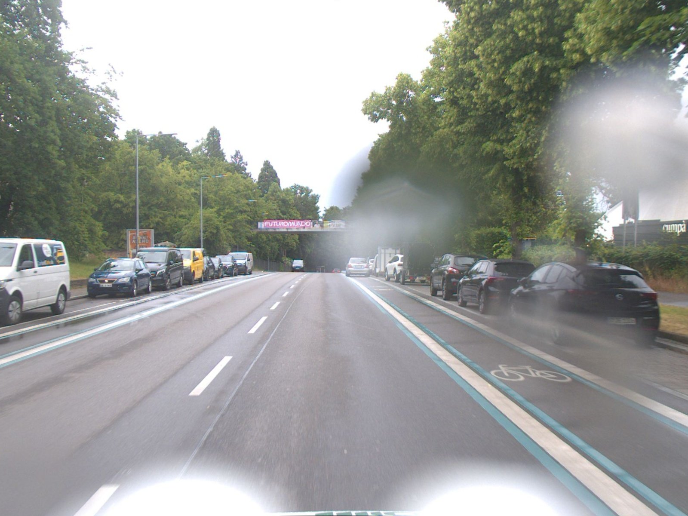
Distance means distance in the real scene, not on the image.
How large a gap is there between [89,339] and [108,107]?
35.5 meters

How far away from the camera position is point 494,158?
91.0 feet

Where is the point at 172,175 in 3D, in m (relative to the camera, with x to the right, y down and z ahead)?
(-19.63, -9.01, 79.20)

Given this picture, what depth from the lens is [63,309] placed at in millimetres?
19035

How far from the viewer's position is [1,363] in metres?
10.2

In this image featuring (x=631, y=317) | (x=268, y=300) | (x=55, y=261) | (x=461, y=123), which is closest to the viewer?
(x=631, y=317)

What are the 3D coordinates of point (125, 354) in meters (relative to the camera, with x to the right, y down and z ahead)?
(-3.39, 1.43, 10.74)

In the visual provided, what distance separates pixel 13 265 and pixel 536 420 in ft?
44.2

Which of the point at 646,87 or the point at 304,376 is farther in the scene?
the point at 646,87

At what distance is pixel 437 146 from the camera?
3327cm

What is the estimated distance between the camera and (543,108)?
63.8ft

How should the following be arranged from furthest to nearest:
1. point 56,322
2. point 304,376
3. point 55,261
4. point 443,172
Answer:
point 443,172, point 55,261, point 56,322, point 304,376

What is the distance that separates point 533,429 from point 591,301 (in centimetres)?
655

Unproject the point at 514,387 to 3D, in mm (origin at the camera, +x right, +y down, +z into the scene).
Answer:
(2001, 1452, 8194)

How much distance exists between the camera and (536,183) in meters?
27.4

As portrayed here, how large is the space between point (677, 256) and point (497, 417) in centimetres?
2051

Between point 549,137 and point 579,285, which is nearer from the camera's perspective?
point 579,285

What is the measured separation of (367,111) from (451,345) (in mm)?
25024

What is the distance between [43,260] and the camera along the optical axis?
58.5 ft

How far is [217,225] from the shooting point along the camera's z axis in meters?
74.1

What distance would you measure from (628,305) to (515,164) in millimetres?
13506

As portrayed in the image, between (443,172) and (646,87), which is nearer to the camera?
(646,87)

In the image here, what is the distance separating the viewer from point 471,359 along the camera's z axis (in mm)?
10363
